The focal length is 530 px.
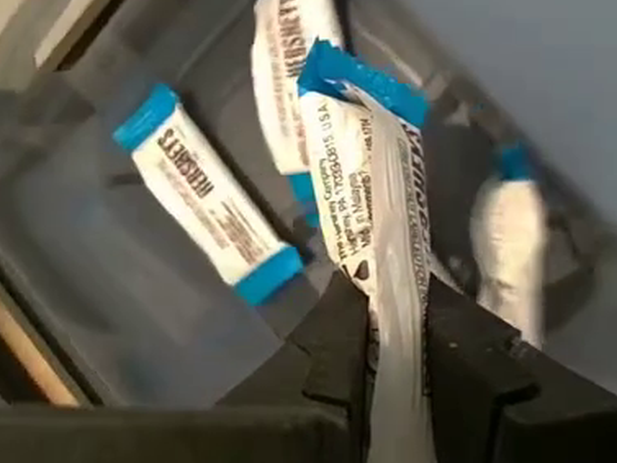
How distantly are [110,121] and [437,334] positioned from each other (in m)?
0.180

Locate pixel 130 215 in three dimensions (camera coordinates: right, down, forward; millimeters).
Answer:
(-74, -7, 226)

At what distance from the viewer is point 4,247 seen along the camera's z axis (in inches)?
9.53

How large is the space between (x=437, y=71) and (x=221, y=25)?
0.292 feet

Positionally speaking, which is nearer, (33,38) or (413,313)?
(413,313)

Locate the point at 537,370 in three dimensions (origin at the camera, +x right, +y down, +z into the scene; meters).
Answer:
(0.029, 0.017, 0.065)

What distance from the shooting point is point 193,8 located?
212 mm

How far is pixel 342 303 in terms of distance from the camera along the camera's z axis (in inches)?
3.45

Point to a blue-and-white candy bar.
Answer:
[373, 184]

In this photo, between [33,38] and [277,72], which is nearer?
[33,38]

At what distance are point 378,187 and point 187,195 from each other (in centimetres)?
13.1

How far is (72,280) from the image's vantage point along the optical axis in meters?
0.245

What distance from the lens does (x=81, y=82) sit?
20.8cm

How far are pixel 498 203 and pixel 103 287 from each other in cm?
17.0

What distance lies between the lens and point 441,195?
0.196m

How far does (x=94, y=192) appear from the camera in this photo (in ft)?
0.747

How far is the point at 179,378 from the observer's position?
0.769ft

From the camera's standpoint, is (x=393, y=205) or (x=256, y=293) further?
(x=256, y=293)
